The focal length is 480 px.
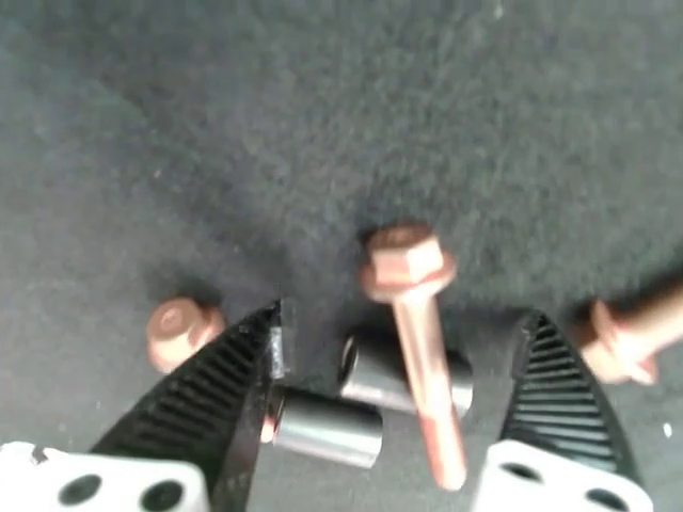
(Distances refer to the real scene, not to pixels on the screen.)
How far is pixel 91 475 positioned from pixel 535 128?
9.0 centimetres

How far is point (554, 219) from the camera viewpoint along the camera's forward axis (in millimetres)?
95

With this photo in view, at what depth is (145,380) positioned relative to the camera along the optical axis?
171 mm

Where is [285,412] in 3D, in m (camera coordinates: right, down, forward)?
(-0.014, 0.049, 0.146)

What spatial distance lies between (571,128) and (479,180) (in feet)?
0.057

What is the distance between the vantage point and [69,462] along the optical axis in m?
0.075

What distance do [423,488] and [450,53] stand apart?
0.159 metres

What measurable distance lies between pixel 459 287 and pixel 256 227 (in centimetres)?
4.9

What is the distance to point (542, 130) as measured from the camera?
0.272ft

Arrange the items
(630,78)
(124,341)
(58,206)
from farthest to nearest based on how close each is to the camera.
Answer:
(124,341)
(58,206)
(630,78)

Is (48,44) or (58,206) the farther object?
(58,206)

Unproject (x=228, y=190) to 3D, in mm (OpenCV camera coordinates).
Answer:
(-23, -13, 106)

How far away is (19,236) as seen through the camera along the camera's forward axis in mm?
134

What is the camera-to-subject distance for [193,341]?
13.2 cm

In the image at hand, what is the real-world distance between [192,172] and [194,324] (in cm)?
4.5

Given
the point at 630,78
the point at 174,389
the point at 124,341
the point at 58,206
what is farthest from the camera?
the point at 124,341

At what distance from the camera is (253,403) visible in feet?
0.335

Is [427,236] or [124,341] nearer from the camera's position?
[427,236]

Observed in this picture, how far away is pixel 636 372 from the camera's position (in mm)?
113

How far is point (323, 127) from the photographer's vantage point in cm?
9.1

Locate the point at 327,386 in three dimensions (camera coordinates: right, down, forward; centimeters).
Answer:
(-0.2, 4.2, 14.9)

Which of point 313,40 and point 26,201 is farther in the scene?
point 26,201
